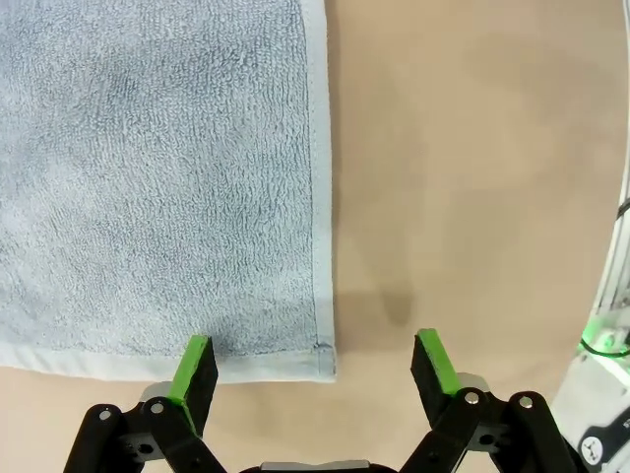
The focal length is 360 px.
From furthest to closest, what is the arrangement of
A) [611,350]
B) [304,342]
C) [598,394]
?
[611,350]
[598,394]
[304,342]

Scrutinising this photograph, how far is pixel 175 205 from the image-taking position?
12.9cm

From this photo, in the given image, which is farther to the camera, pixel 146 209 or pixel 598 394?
pixel 598 394

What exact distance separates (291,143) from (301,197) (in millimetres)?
20

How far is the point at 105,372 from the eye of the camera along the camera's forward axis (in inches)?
6.14

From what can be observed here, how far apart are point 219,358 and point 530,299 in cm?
15.5

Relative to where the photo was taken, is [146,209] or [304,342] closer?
[146,209]

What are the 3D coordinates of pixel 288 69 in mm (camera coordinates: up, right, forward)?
(60, -8, 114)

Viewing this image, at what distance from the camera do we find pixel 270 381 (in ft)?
0.53

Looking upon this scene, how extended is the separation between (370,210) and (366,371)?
0.262ft

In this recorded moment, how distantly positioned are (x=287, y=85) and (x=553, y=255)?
5.70 inches

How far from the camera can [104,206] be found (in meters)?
0.13

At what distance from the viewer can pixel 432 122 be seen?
0.12 meters

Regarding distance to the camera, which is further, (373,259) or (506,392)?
(506,392)

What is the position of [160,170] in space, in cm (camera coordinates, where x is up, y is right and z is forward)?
(2.7, -5.7, 12.3)

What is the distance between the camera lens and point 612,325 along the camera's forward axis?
0.34m

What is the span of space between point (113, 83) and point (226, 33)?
4.6 cm

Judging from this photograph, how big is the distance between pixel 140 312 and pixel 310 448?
122 millimetres

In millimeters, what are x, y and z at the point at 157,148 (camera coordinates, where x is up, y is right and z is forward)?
(35, -57, 120)

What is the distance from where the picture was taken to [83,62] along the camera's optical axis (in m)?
0.10

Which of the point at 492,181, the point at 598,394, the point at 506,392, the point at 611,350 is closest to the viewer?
the point at 492,181

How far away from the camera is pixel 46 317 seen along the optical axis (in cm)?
14.2

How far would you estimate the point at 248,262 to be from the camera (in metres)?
0.14
